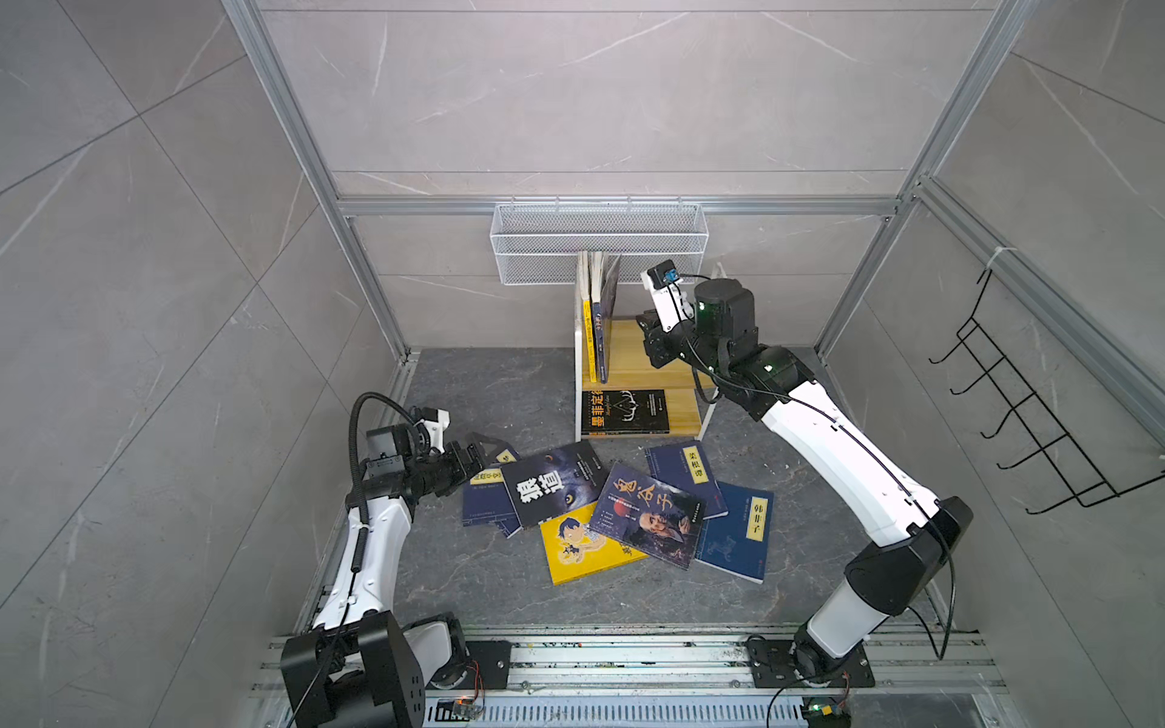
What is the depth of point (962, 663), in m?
0.764
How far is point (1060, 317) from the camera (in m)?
0.621
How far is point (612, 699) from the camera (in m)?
0.729
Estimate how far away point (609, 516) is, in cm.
89.0
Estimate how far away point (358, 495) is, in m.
0.574
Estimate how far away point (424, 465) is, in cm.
70.2
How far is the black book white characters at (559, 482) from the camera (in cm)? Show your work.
Edges: (549, 453), (569, 512)
True span ≈ 13.9 cm
Span in the image = √((569 - 549)² + (512 - 453)²) = 62 px
Focal length ≈ 440 px
Distance from the camera = focal length × true span / span in the image = 440 × 13.9 / 62 = 98.6 cm
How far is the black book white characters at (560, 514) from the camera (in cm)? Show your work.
Edges: (522, 527), (598, 500)
True span ≈ 16.3 cm
Span in the image = √((598 - 522)² + (527 - 500)²) = 81 px
Distance from the camera = focal length × true span / span in the image = 440 × 16.3 / 81 = 88.5 cm
